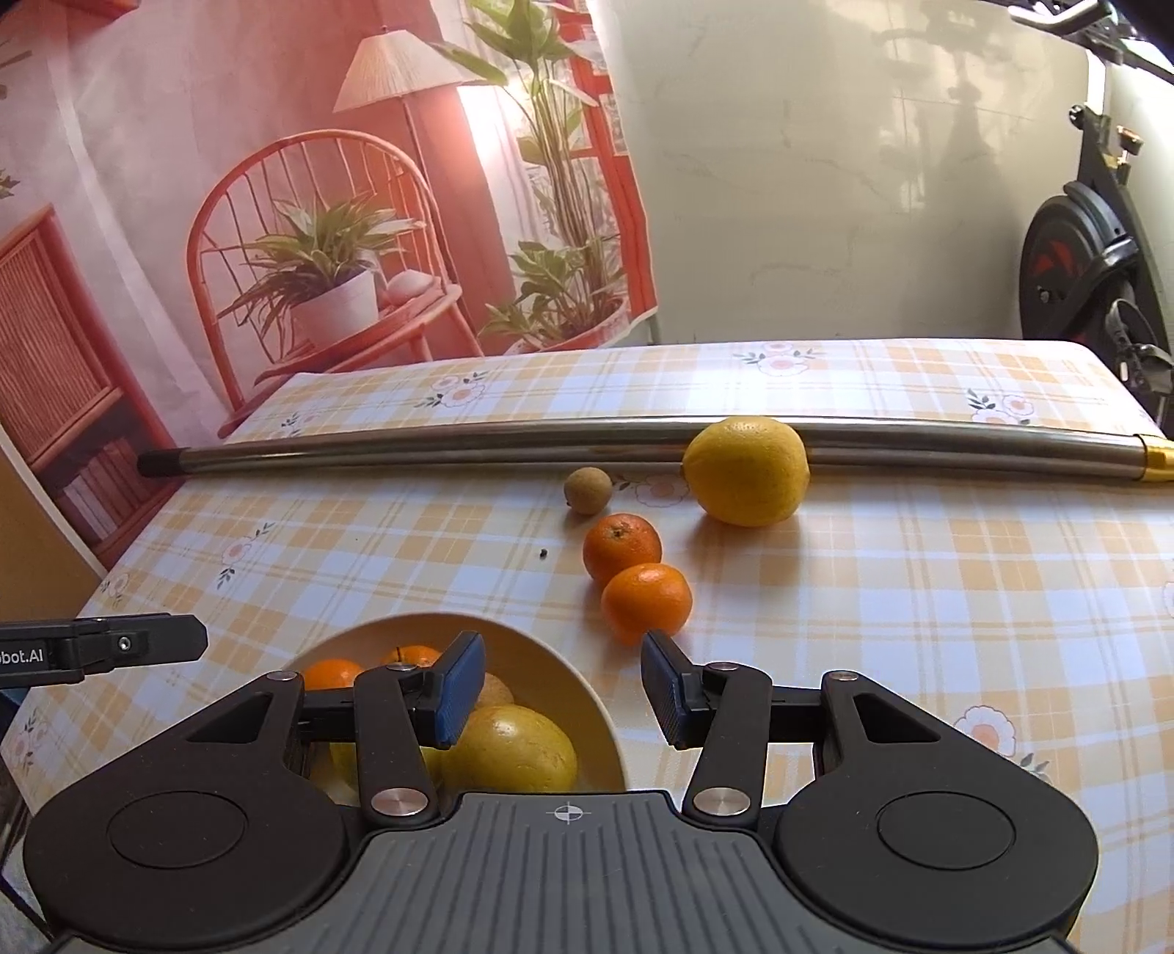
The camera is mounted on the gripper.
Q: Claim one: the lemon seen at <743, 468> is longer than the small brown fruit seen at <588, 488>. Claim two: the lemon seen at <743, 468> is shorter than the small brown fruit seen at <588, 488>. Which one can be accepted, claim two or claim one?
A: Claim one.
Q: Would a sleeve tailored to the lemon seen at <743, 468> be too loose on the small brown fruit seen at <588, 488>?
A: Yes.
